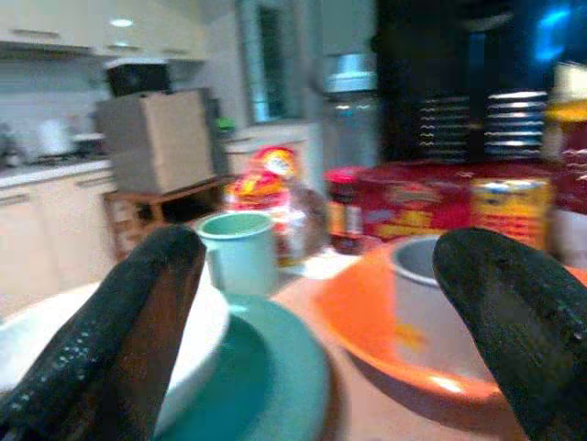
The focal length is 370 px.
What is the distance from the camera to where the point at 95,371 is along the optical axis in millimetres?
54

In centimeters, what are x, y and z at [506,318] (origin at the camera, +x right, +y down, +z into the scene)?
(4.2, 2.0, 7.3)

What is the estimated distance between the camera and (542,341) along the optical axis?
0.211 feet

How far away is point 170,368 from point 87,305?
0.024 metres

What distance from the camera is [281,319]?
0.925 ft

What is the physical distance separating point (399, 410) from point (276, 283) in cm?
21.0

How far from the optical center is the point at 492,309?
78 millimetres

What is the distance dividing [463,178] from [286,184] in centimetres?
20.4

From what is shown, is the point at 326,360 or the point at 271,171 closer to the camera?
the point at 326,360

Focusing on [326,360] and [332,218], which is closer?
[326,360]

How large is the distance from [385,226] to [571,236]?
15.2cm

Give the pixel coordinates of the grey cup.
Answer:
[422,277]

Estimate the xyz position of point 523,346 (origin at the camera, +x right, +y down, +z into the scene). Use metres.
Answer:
(0.043, 0.024, 0.069)

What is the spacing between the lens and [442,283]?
3.82 inches

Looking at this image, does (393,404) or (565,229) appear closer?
(393,404)

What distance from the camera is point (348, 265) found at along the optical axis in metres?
0.324

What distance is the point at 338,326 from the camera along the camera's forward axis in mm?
251

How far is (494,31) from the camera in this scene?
1.433 ft
